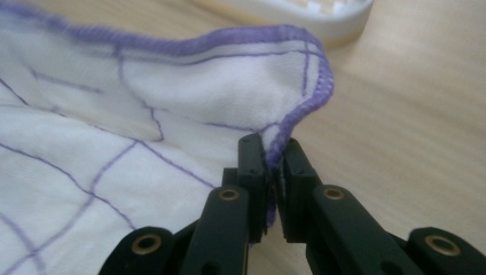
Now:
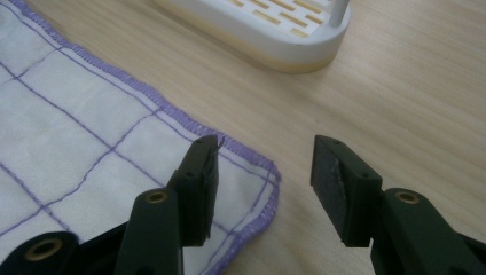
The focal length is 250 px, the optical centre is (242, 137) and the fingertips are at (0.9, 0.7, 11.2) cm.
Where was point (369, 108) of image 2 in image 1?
[400, 75]
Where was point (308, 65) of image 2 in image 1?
[338, 40]
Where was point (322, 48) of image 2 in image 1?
[350, 22]
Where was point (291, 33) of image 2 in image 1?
[320, 12]
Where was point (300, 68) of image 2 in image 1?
[330, 43]
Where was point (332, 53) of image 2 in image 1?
[361, 26]
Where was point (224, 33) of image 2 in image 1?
[256, 19]
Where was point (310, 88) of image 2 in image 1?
[341, 62]
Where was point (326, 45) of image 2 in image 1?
[354, 18]
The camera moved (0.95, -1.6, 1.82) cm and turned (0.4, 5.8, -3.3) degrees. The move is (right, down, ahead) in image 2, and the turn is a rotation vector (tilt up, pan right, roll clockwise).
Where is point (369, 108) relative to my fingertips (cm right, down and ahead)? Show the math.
In image 1: (400, 75)
Lens distortion: small
Without the rotation = (400, 75) rotated by (-0.4, -5.8, 3.3) degrees = (369, 88)
Disparity in y = 88 - 108 = -20 px
Pixels from centre = 88 - 137 = -49 px
Depth = (focal length * move down - pixels from centre * move ahead) / disparity = (250 * (-1.6) - (-49) * 1.82) / (-20) = (-400 - (-89.18)) / (-20) = -310.82 / (-20) = 15.5 cm
Right of the camera = (x - centre x) * depth / focal length = (369 - 242) * 15.5 / 250 = 7.9 cm
Down from the camera = (y - centre y) * depth / focal length = (108 - 137) * 15.5 / 250 = -1.8 cm
From the fingertips = (right, down, depth) - fingertips = (7.9, -1.8, 15.5) - (0.9, 0.7, 11.2) = (7.0, -2.5, 4.3) cm
Would the fingertips close on that exact spot? no
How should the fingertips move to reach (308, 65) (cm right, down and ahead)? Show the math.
In image 1: (338, 40)
Lens distortion: small
Without the rotation = (338, 40) rotated by (-0.4, -5.8, 3.3) degrees = (315, 50)
Disparity in y = 50 - 65 = -15 px
Pixels from centre = 50 - 137 = -87 px
Depth = (focal length * move down - pixels from centre * move ahead) / disparity = (250 * (-1.6) - (-87) * 1.82) / (-15) = (-400 - (-158.34)) / (-15) = -241.66 / (-15) = 16.1 cm
Right of the camera = (x - centre x) * depth / focal length = (308 - 242) * 16.1 / 250 = 4.3 cm
Down from the camera = (y - centre y) * depth / focal length = (65 - 137) * 16.1 / 250 = -4.6 cm
From the fingertips = (right, down, depth) - fingertips = (4.3, -4.6, 16.1) - (0.9, 0.7, 11.2) = (3.4, -5.3, 4.9) cm
Would the fingertips close on that exact spot? no
